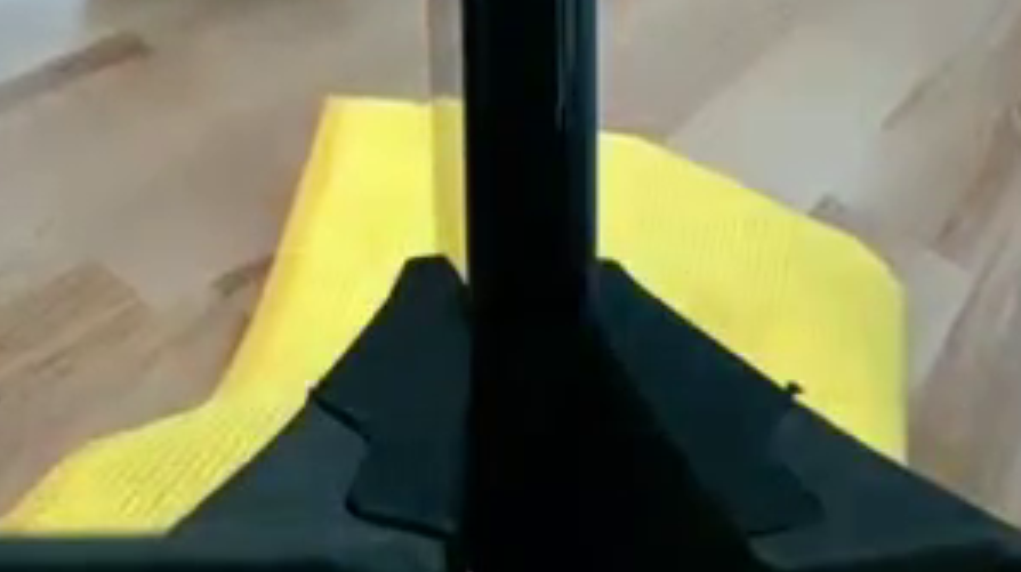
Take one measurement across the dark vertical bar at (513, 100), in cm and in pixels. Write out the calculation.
Physical span: about 1.0 cm
Edge pixels: (468, 101), (595, 99)
Apparent span = sqrt((595 - 468)^2 + (101 - 99)^2) = 127 px
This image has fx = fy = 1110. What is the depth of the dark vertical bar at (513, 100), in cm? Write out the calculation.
Distance = focal length * physical span / apparent span = 1110 * 1.0 / 127 = 8.7 cm
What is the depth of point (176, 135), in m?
0.30
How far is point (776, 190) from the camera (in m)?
0.33
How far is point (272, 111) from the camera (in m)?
0.31
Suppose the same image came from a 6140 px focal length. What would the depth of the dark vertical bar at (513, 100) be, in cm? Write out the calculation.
Distance = focal length * physical span / apparent span = 6140 * 1.0 / 127 = 48.3 cm
